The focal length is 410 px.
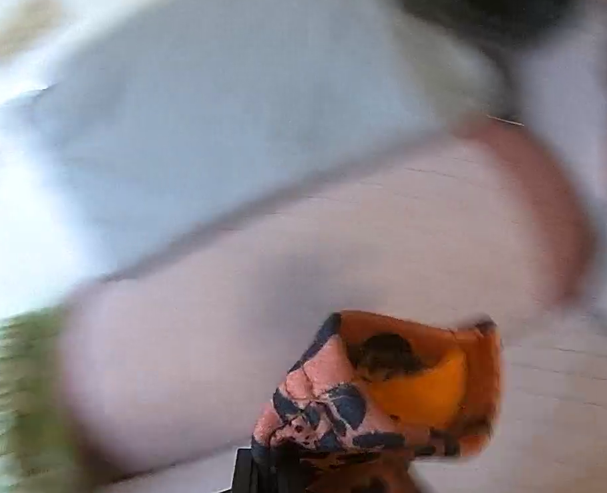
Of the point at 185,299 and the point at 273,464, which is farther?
the point at 185,299

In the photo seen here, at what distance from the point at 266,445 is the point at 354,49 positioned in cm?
49.5

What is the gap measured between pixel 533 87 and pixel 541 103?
2.5 centimetres

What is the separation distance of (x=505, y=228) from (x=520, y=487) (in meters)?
0.28

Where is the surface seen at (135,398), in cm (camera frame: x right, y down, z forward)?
(-22.3, 19.5, 48.4)

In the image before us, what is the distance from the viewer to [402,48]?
0.47 metres

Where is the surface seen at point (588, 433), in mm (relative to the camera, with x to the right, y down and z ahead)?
(267, 147, 280)

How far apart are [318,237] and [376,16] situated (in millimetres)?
301

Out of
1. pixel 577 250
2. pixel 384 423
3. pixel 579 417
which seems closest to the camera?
pixel 384 423

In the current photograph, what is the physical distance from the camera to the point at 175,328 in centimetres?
48.5

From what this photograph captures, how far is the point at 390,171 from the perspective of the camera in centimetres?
47.9

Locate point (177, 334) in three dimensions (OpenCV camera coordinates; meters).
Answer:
(-0.156, 0.106, 0.484)

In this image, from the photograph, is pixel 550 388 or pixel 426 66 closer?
pixel 550 388

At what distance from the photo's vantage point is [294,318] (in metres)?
0.46

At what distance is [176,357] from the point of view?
0.48 meters

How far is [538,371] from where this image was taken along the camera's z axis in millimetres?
374

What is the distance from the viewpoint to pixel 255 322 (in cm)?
47.1

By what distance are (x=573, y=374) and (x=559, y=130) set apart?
0.976ft

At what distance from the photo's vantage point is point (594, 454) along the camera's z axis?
0.26 metres

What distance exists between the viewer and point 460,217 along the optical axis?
1.455ft

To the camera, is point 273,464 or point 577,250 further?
point 577,250

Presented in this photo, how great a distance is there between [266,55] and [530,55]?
1.158ft

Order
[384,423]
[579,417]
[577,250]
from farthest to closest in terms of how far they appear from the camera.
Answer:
[577,250]
[579,417]
[384,423]
